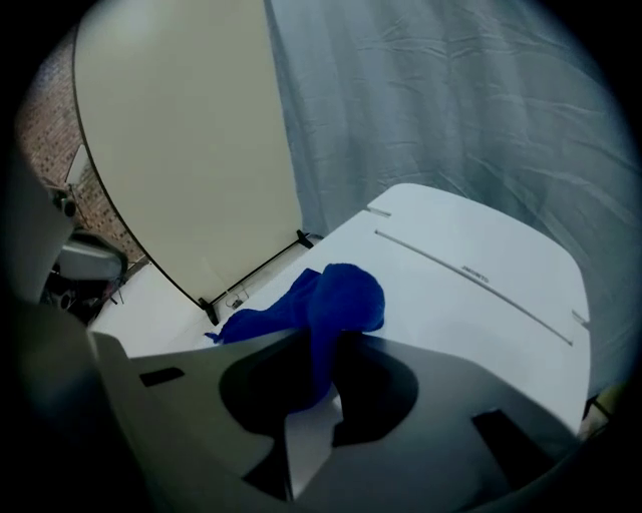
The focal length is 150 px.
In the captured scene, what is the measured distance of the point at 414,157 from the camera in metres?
0.327

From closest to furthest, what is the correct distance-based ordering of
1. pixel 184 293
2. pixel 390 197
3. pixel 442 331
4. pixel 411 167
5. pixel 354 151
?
pixel 442 331 → pixel 390 197 → pixel 411 167 → pixel 354 151 → pixel 184 293

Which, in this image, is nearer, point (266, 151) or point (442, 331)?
point (442, 331)

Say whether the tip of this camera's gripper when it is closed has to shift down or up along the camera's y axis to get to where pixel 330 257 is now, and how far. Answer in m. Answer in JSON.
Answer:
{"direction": "up", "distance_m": 0.046}

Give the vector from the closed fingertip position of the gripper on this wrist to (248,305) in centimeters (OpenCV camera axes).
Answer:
(-7.6, 0.7, 4.6)

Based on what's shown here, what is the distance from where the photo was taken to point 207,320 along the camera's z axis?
2.076 ft

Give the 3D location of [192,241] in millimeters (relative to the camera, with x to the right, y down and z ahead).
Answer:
(-571, -40, 539)

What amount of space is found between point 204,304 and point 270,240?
0.498 m

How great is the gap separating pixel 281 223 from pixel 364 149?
0.595 m

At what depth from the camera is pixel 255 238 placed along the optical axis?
2.526 ft

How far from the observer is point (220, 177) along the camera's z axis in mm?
535

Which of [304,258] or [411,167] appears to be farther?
[411,167]

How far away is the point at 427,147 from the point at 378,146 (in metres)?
0.149

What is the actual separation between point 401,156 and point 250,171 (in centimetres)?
62.7

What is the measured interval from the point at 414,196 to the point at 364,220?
115 mm

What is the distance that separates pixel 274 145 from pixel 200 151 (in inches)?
13.63

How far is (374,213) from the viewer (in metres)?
0.225

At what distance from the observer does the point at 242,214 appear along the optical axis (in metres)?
0.672

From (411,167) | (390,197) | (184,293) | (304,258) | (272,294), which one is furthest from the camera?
(184,293)

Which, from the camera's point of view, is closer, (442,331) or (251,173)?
(442,331)

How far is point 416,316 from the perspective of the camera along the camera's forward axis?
0.376ft

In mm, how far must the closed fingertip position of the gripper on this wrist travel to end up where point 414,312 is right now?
89

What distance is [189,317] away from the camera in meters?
0.659

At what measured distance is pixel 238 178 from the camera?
0.593 metres

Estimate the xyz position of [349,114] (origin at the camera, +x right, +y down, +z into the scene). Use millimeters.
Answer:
(86, -445, 389)

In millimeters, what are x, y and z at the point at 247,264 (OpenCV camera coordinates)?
(-419, 71, 785)

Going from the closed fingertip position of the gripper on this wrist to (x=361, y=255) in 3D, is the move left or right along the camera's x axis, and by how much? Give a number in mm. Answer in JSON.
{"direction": "right", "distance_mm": 52}
